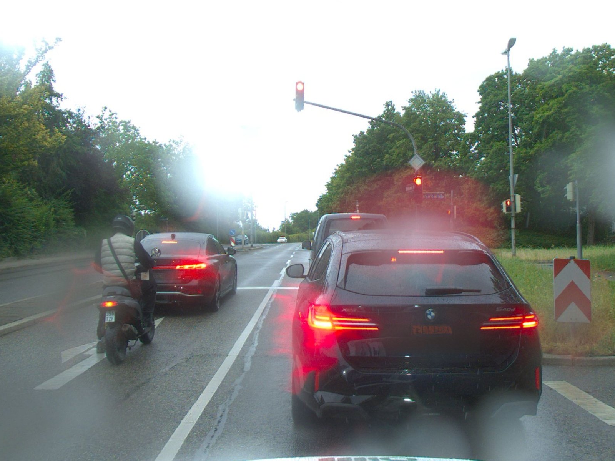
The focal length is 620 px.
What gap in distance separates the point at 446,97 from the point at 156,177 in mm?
35986

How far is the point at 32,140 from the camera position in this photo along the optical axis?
95.9 feet

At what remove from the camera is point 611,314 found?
8.12 meters

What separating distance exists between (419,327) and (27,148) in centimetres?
2920

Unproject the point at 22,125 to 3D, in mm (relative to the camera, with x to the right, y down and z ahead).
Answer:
(-12903, -4526, 28711)

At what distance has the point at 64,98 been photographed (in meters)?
38.7

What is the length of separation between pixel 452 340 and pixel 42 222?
109 feet

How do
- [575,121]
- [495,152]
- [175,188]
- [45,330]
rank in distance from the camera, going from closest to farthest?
[45,330], [575,121], [495,152], [175,188]

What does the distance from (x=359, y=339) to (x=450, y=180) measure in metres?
57.1

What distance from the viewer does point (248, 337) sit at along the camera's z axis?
9.04 metres

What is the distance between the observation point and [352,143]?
73397mm

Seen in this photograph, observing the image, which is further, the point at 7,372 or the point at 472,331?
the point at 7,372

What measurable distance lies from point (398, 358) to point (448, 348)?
1.12 feet

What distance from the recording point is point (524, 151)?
44.4 meters

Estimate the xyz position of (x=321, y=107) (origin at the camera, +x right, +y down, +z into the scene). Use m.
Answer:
(0.46, -3.72, 19.59)

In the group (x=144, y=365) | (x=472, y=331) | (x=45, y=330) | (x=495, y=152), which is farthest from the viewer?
(x=495, y=152)

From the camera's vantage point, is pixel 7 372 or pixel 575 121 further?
pixel 575 121

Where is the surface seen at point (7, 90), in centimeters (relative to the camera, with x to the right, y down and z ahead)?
(-1303, -583, 2760)

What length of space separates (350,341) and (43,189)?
37.0 metres

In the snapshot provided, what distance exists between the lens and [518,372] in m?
4.21

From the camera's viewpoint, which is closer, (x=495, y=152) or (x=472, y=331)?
(x=472, y=331)

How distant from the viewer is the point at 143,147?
71.5 m

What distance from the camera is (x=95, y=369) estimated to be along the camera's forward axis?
711cm
